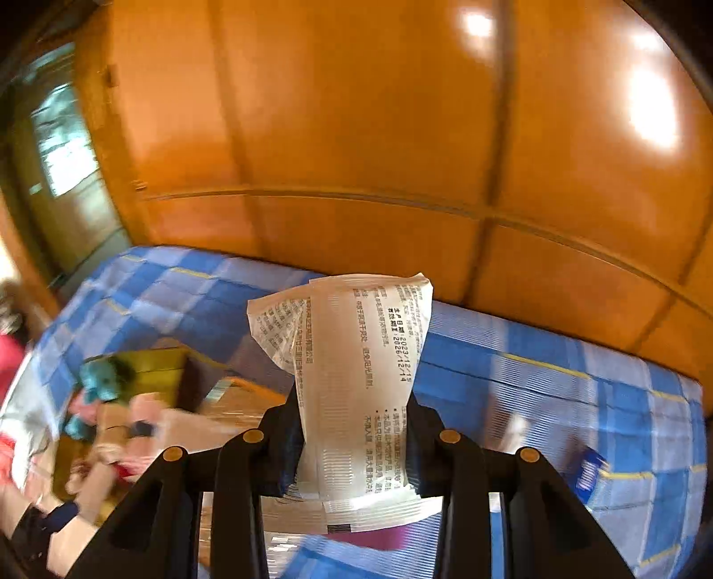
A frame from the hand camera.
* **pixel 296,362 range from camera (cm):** 9.1
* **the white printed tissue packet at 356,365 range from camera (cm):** 9.2
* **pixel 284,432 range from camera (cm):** 7.7
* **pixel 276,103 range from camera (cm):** 28.4
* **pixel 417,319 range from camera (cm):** 10.4
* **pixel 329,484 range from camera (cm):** 7.7
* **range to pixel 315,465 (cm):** 8.0
